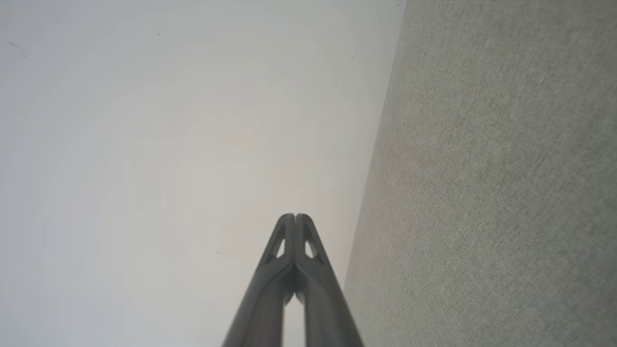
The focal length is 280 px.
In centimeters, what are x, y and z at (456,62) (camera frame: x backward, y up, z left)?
(-20.6, 8.1, -10.7)

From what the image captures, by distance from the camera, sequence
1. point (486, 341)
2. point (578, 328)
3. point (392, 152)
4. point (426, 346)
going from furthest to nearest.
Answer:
point (392, 152) → point (426, 346) → point (486, 341) → point (578, 328)

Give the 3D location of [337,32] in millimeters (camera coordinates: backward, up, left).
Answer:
(-469, 240, -48)

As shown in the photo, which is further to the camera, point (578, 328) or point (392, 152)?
point (392, 152)

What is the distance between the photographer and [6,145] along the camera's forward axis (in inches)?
17.31

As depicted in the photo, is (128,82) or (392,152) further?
(128,82)

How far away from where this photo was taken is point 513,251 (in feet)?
0.507

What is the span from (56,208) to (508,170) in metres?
0.701

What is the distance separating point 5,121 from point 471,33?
0.677 meters

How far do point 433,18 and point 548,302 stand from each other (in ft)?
0.728

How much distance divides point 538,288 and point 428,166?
0.119 metres

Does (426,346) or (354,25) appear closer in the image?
(426,346)

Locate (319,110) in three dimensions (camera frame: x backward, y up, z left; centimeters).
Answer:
(-51.4, 11.7, -1.9)

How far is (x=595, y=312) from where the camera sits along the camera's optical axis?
114 mm

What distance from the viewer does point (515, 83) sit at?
0.501 feet

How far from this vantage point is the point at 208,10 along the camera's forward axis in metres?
0.428

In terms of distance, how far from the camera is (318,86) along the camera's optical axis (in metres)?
0.498

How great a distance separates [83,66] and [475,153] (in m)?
0.556

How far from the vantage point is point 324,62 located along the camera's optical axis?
0.483 m

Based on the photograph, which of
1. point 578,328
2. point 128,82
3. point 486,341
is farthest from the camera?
point 128,82

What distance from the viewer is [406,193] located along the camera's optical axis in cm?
27.8

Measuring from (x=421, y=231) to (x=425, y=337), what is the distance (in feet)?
0.306

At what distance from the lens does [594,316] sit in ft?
0.376
